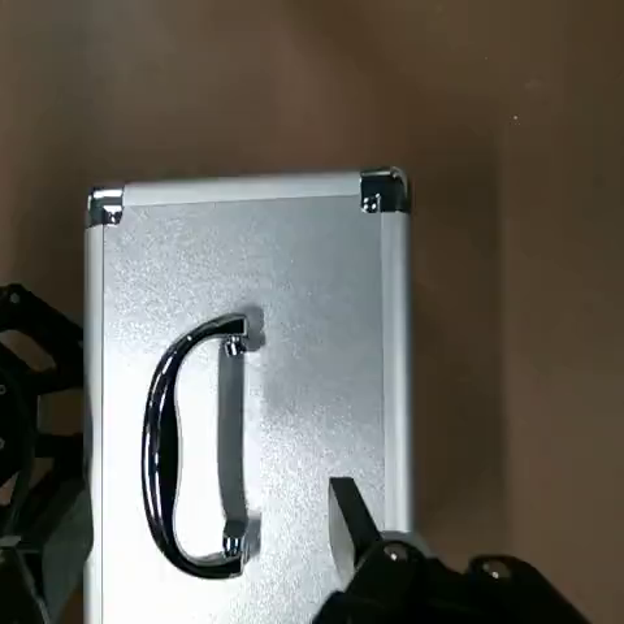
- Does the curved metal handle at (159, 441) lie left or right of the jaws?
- left
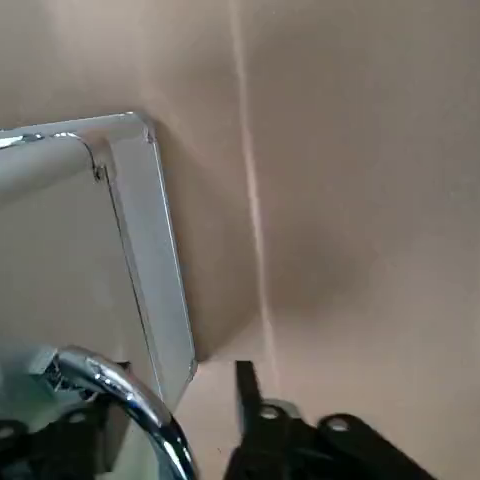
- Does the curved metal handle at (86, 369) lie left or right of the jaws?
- left
